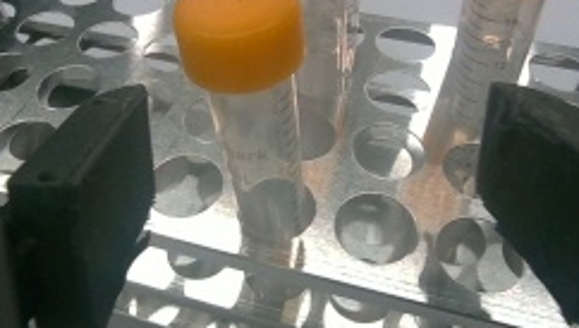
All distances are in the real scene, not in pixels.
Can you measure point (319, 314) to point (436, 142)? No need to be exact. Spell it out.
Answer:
fifty-four millimetres
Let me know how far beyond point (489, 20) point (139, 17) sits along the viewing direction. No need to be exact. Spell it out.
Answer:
fifty-six millimetres
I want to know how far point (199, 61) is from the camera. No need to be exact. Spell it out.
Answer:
eighty-one millimetres
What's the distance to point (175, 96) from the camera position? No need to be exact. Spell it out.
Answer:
one hundred forty-seven millimetres
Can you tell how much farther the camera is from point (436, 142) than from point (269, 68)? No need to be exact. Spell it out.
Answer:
fifty-five millimetres
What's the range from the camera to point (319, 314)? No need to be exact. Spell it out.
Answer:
one hundred thirty-six millimetres
